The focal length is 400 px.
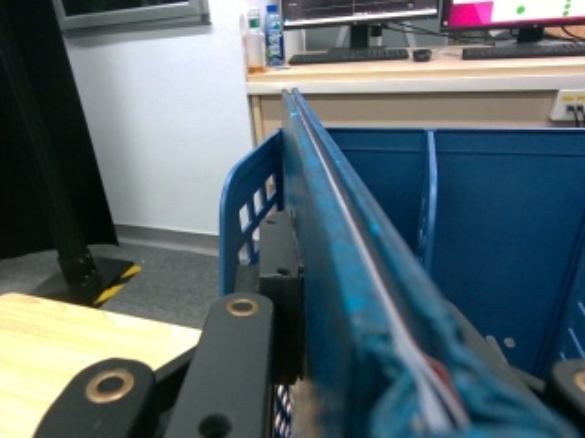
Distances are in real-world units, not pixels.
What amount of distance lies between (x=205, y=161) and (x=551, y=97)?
3.795ft

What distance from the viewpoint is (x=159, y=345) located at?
45.7cm

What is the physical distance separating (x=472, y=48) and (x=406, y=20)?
292mm

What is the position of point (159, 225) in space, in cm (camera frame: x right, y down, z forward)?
(-61.4, 2.9, 180.8)

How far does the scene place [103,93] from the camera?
1.544 metres

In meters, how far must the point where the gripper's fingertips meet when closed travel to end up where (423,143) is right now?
0.130

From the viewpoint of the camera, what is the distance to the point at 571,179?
205 mm

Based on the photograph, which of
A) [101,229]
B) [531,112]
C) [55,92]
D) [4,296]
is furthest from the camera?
[101,229]

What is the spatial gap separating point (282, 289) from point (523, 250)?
19.2 cm

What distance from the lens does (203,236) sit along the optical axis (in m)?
1.748

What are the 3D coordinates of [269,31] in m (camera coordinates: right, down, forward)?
(-0.082, -0.659, 1.389)

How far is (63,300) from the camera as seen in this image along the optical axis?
1496 millimetres

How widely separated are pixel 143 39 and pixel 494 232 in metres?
1.476

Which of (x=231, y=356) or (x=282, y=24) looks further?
(x=282, y=24)

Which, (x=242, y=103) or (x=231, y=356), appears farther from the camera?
(x=242, y=103)

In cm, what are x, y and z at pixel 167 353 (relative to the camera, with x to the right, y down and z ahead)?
(-14.3, 15.3, 44.5)

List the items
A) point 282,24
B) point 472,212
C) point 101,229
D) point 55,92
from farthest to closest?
point 101,229 → point 282,24 → point 55,92 → point 472,212

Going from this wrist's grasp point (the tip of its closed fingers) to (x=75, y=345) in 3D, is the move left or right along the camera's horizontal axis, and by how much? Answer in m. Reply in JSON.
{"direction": "left", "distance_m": 0.263}

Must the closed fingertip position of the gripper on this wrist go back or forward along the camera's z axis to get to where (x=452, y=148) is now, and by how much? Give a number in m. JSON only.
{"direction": "forward", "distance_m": 0.100}

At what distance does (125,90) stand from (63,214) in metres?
0.531

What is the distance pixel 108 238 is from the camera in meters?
1.576

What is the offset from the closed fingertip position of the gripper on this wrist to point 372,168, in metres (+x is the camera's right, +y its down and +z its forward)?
(0.041, -0.035, 0.116)

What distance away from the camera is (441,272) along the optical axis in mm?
245

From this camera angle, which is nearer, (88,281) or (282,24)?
(282,24)

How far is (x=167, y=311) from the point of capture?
1.412 m

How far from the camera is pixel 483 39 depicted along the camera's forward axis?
154.5cm

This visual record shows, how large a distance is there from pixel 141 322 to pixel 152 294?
1078 millimetres
